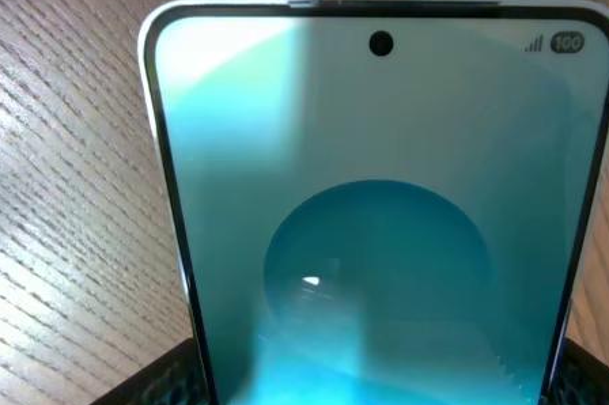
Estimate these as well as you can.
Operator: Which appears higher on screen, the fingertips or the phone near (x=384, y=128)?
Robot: The phone near (x=384, y=128).
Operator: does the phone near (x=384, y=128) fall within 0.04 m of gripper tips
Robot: Nope.
